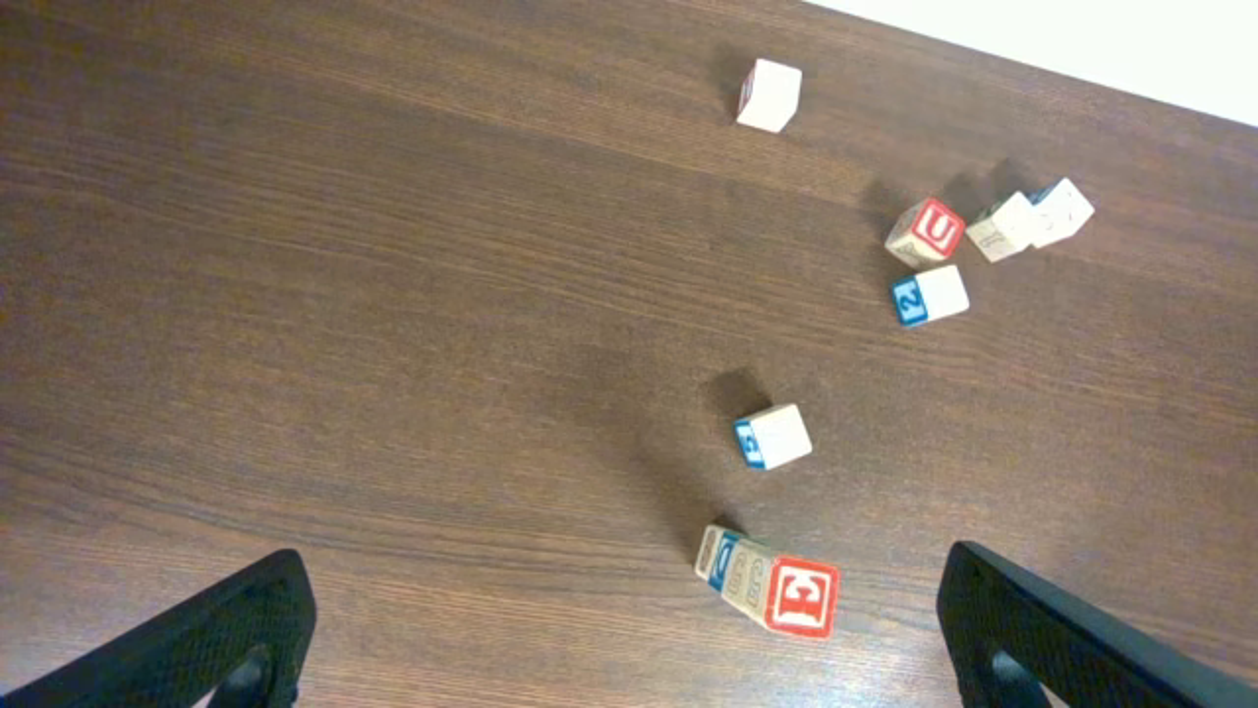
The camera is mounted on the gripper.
1. Is the cube at <771, 87> more than 2 cm wide, edge to edge?
Yes
2. Give me the range from the camera to the cube at <771, 87>.
It's roughly 40.5 cm from the lens.
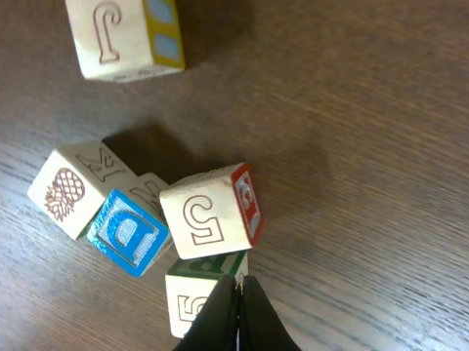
3. Is the pale pineapple-marked cube at <84, 170> more than 9 cm wide, edge to edge?
No
4. Give me the range from the camera to the pale pineapple-marked cube at <84, 170>.
It's roughly 13.4 cm from the lens.
